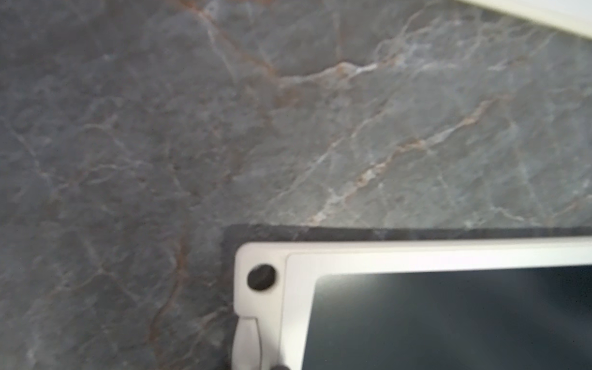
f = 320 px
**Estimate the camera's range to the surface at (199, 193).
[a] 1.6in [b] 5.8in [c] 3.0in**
[c]

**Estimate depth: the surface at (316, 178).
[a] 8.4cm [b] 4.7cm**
[a]

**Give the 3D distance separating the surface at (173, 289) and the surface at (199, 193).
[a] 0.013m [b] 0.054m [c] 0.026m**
[c]

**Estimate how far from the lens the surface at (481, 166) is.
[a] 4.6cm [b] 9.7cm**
[b]

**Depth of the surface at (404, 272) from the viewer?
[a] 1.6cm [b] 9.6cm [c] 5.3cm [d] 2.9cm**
[b]

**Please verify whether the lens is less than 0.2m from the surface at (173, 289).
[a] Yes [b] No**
[a]

